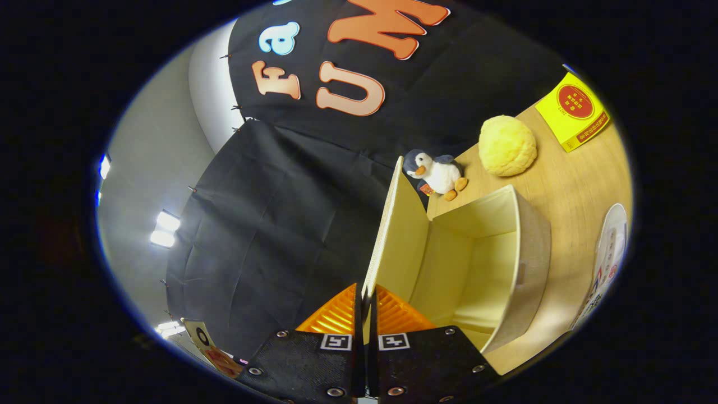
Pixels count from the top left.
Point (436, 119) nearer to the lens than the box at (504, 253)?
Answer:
no
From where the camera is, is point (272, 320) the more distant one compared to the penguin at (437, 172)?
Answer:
yes
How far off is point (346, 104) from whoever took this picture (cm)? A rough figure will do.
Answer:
69
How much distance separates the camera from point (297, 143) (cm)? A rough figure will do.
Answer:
102
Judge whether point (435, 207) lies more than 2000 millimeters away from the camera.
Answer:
no
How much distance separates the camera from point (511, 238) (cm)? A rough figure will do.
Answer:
29
